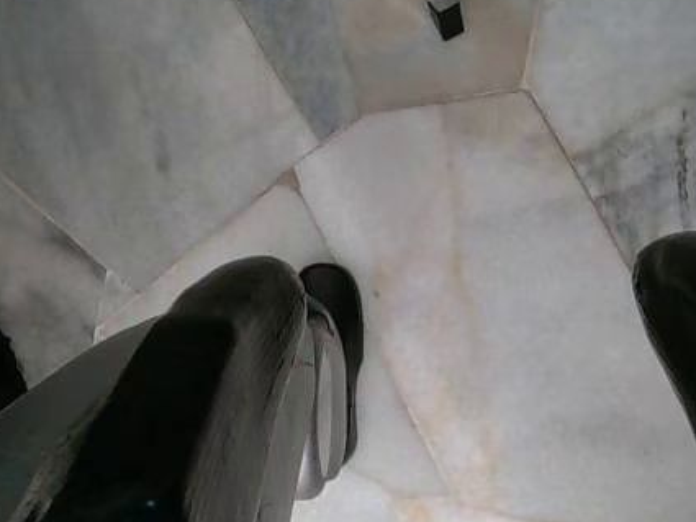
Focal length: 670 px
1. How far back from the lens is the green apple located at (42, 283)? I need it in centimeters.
not found
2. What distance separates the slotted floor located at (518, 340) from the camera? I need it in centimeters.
no slotted floor visible
